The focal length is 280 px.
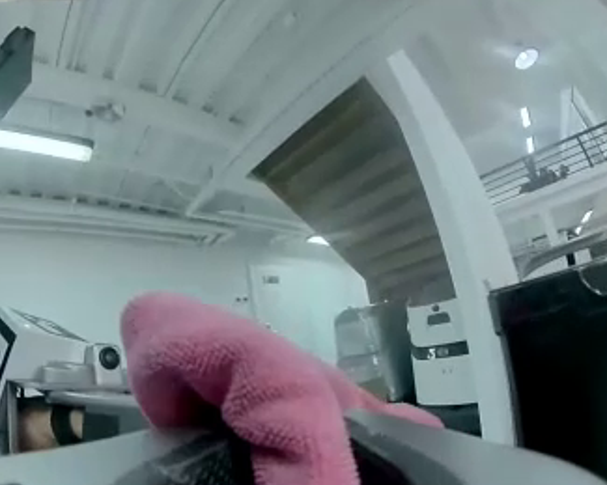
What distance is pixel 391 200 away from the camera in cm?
256.9

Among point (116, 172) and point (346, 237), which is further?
point (346, 237)

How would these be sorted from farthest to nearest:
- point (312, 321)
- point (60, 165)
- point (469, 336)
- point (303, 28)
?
point (312, 321), point (60, 165), point (303, 28), point (469, 336)

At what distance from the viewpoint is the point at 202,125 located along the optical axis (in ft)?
6.486

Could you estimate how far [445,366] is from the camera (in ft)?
5.694

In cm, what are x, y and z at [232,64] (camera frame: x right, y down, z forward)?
(-45.5, -119.4, 170.0)

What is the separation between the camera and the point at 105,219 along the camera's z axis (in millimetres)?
2362

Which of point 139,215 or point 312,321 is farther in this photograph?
point 312,321

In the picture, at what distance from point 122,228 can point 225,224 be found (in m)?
1.134

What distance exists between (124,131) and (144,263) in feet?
4.805

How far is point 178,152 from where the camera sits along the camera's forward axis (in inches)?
90.50

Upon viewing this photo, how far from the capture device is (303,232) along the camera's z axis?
3.845 metres

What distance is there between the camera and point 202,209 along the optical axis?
114.85 inches

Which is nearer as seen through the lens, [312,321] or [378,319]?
[378,319]

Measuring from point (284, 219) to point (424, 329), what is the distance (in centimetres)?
218.6

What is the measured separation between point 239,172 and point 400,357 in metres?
2.134

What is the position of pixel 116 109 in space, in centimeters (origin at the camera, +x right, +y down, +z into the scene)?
(-104.2, -78.0, 135.3)

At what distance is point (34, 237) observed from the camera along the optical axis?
205.1cm

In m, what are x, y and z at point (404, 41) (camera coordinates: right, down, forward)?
(0.598, -1.187, 1.460)

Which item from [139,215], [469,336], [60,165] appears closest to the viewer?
[469,336]

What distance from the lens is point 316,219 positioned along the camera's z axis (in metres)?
2.949

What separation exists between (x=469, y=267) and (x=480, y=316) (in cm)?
21.8

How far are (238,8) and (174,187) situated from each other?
1.763m
